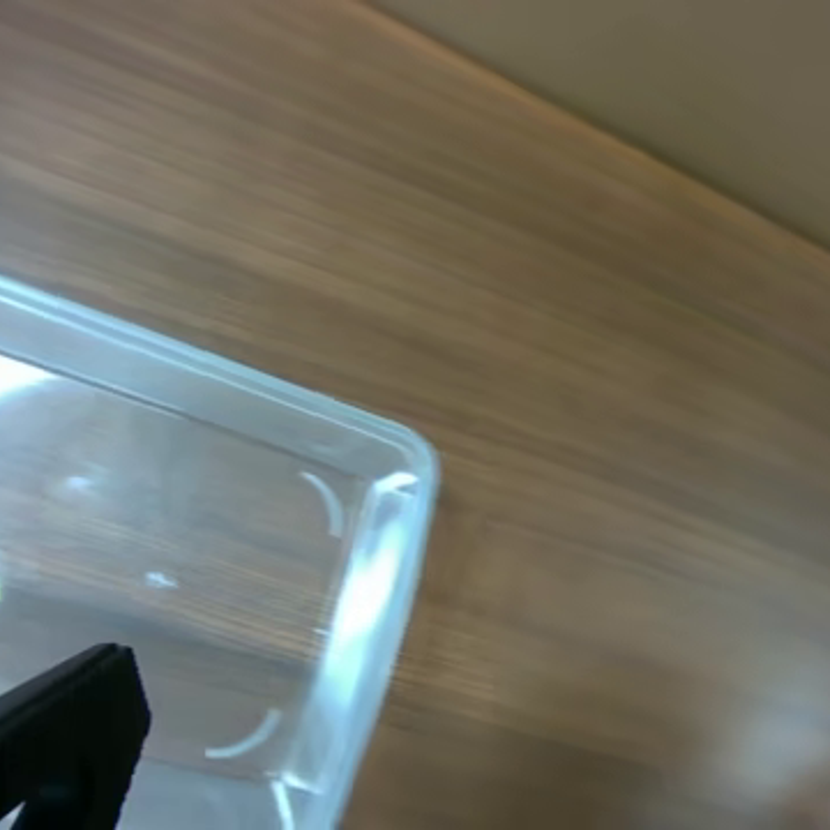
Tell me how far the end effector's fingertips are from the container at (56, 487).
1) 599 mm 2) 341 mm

2)

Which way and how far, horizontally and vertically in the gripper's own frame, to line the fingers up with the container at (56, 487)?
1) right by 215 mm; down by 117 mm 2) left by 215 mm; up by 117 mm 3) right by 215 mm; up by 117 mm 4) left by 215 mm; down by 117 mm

4)

